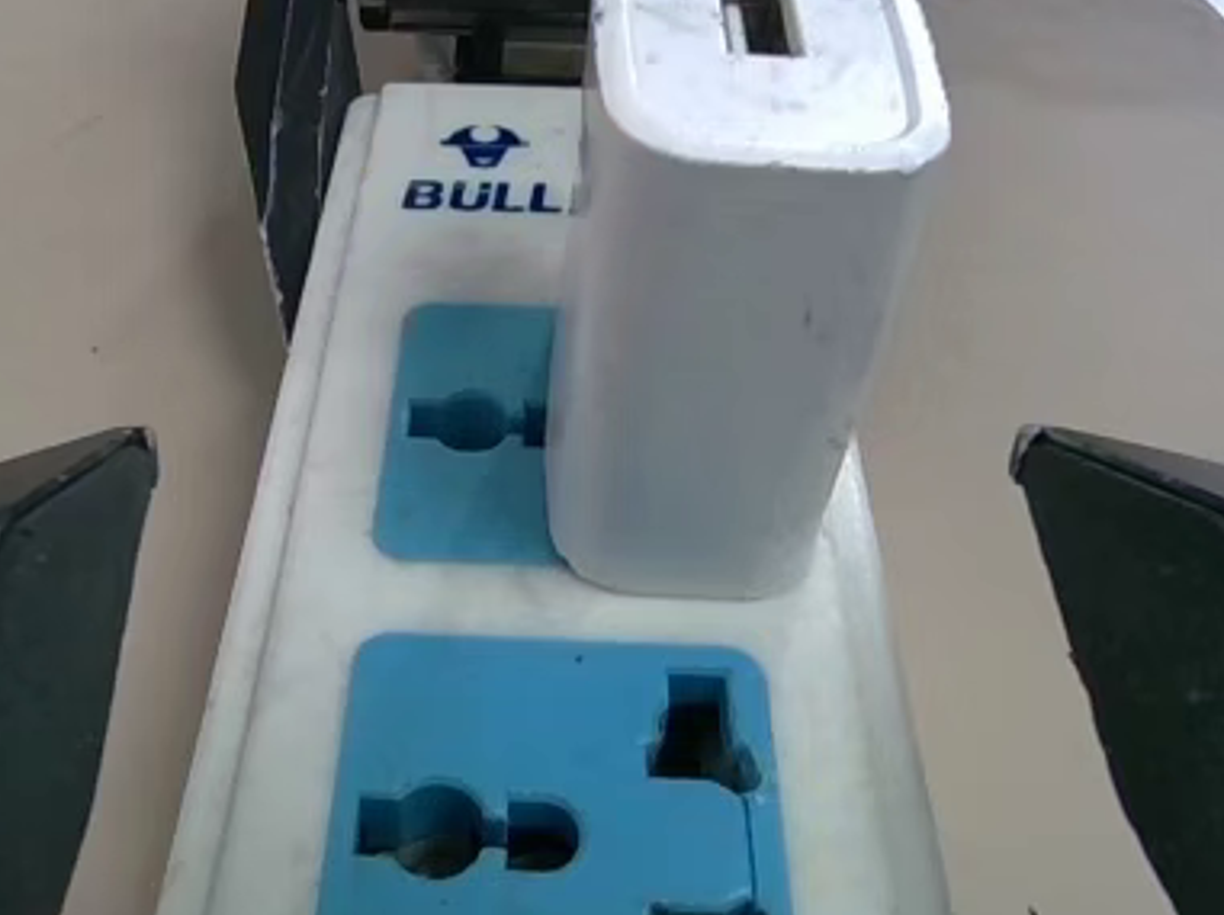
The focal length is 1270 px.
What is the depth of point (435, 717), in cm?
10.1
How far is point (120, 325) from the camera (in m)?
0.19
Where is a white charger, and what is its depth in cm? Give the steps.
Location: (737, 248)
Edge pixels: (574, 228), (900, 259)
Size in pixels = √((900 − 574)² + (259 − 228)²) = 327 px
Real size ≈ 2.3 cm
Depth = focal length × real size / size in pixels = 1270 × 2.3 / 327 = 8.9 cm
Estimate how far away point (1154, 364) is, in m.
0.18
